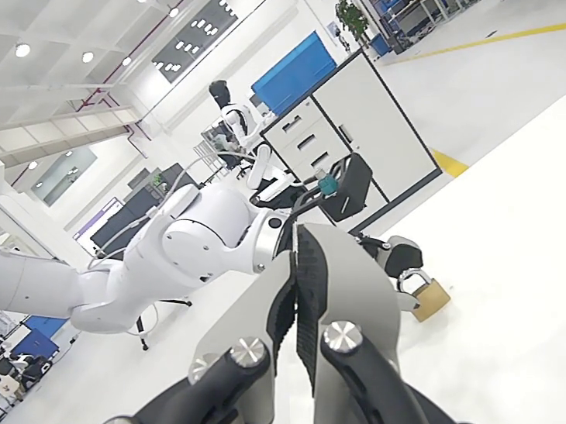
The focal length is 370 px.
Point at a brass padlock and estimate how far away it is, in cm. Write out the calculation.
Position in the image: (432, 298)
Opposite edges: (405, 271), (436, 311)
Size in the image = √((436 − 405)² + (311 − 271)²) = 51 px
True size ≈ 5.7 cm
Distance = focal length × true size ÷ size in the image = 370 × 5.7 ÷ 51 = 41.4 cm
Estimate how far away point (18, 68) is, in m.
4.734
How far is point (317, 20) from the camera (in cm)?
618.3
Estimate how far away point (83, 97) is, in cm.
610.7
